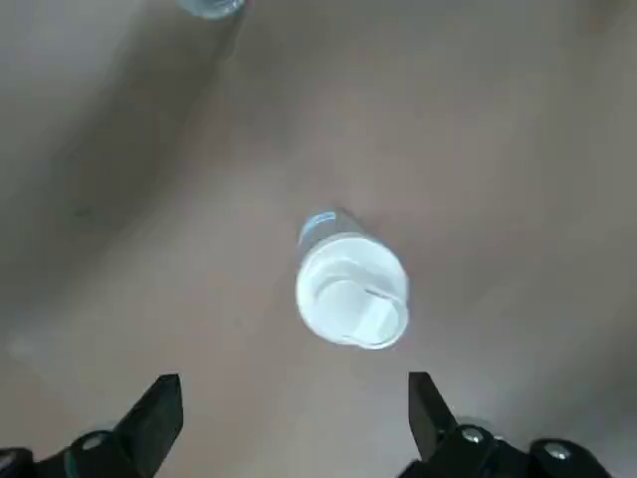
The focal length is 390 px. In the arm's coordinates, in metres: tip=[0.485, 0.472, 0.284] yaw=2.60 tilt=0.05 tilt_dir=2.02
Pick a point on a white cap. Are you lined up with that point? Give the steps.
White cap: pixel (350, 290)
Spot straight below the gripper: (303, 254)
Offset right in the image: about 0.024 m
Offset up in the image: about 0.025 m (measured parallel to the ground, though from here the point appears below the landing spot)
Image right, in the arm's axes = (cos(yaw), sin(yaw)) = (cos(2.60), sin(2.60)) = (-0.857, 0.516)
Image up, in the arm's axes = (-sin(yaw), cos(yaw)) = (-0.516, -0.857)
Move = offset right * image right + offset up * image up = 0.024 * (-0.857, 0.516) + 0.025 * (-0.516, -0.857) = (-0.033, -0.009) m
Target = tip + move = (0.485, 0.472) + (-0.033, -0.009) = (0.452, 0.463) m
Distance to move = sqrt((-0.033)^2 + (-0.009)^2) = 0.034 m
Lined up (within 0.02 m)? 0.034 >= 0.02, so no
